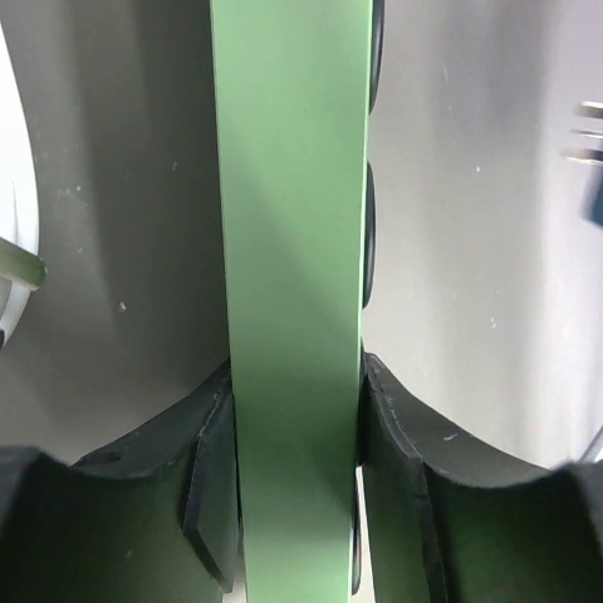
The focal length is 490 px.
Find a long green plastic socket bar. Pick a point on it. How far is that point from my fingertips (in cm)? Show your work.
Where the fingertips would meet: pixel (302, 365), depth ≈ 14.9 cm
Long green plastic socket bar: pixel (290, 57), depth ≈ 8.5 cm
Forward = object depth - fingertip depth = 8.5 - 14.9 = -6.4 cm
Right of the fingertips ≈ -0.2 cm
Down from the fingertips ≈ -6.2 cm
Distance = √(forward² + right² + down²) = √((-6.4)² + (-0.2)² + (-6.2)²) = 8.9 cm
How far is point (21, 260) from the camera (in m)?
0.082
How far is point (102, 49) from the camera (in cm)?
10.4
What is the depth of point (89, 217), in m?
0.111
